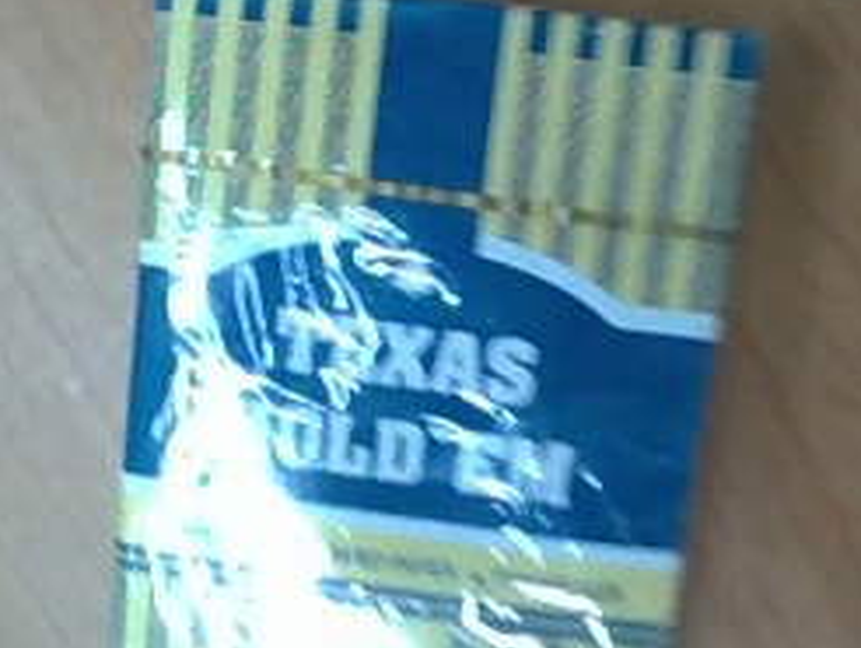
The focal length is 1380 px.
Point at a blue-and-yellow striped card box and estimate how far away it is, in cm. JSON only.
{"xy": [439, 229], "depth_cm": 14.7}
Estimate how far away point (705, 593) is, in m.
0.173
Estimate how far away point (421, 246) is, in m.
0.147
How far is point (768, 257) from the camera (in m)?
0.164
